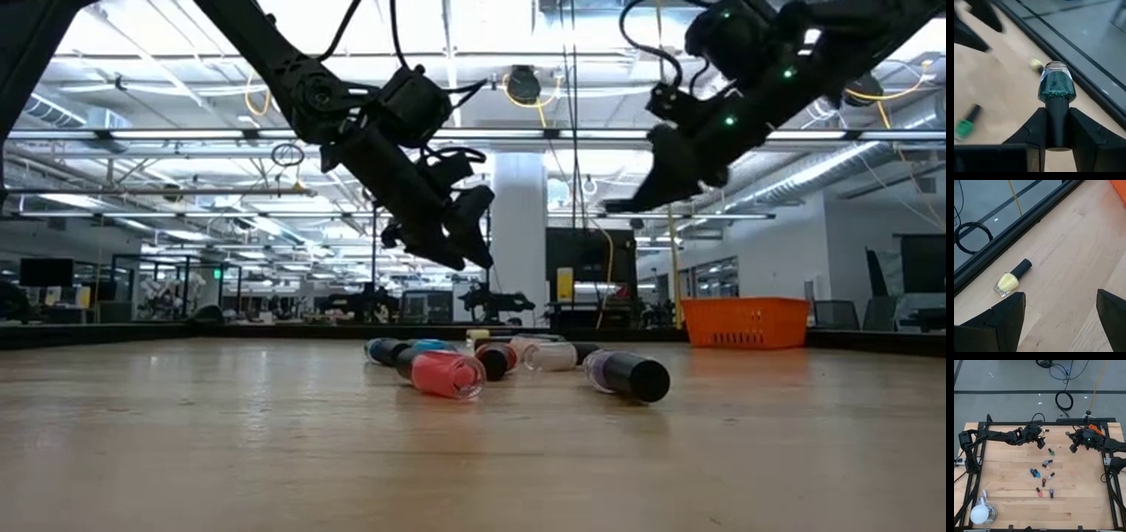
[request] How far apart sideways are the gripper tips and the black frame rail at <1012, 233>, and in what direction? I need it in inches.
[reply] left: 2.6 inches
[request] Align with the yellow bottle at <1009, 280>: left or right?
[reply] left
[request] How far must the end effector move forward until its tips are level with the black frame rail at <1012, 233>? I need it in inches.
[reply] 6.3 inches
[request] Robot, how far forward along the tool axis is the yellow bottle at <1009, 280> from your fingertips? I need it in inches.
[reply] 3.6 inches
